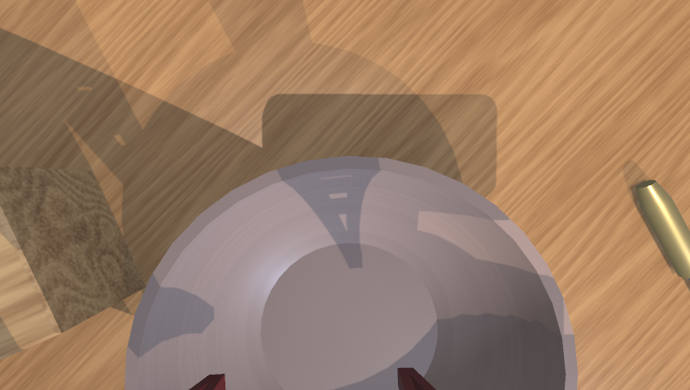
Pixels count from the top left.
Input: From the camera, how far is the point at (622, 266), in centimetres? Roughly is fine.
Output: 12cm.
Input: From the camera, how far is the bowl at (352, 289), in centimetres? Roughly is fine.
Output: 12cm.
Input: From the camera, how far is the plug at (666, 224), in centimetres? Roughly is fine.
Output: 12cm.
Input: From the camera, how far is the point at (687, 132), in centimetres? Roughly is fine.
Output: 12cm.
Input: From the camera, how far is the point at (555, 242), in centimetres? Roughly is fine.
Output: 12cm.
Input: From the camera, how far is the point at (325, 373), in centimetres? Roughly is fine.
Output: 12cm.
